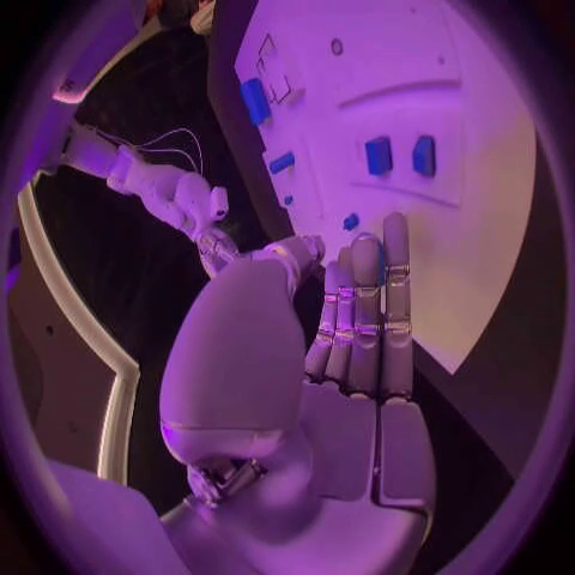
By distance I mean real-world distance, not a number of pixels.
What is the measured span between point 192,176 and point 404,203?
372 mm

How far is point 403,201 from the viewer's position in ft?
0.378

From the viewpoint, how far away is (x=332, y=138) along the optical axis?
142mm

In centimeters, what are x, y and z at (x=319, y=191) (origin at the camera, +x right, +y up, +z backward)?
(4.4, 11.1, -21.4)

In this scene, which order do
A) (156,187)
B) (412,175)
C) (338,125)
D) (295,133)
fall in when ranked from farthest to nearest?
(156,187) → (295,133) → (338,125) → (412,175)

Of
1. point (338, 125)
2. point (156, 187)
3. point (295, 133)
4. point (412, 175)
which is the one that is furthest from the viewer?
point (156, 187)

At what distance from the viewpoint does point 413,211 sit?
0.360 feet

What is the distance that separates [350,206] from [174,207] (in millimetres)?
337

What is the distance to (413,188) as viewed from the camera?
0.095 meters

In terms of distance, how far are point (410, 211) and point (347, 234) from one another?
0.344ft

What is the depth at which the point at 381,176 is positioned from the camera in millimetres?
115

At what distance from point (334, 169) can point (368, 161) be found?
72 mm

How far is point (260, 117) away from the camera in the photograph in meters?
0.193

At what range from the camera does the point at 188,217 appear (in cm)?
29.1

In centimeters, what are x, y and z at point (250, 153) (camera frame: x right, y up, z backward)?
(-10.3, 29.2, -37.8)

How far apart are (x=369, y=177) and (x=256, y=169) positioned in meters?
0.362

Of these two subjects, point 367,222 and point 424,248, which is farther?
point 367,222

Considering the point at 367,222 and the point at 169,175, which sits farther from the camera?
the point at 169,175

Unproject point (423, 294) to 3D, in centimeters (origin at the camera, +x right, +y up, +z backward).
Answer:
(14.6, -0.6, -13.9)

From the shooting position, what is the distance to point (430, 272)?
0.121 meters

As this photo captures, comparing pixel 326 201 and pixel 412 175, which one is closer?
pixel 412 175

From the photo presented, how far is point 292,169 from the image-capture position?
0.229 metres

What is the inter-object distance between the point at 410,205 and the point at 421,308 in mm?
99
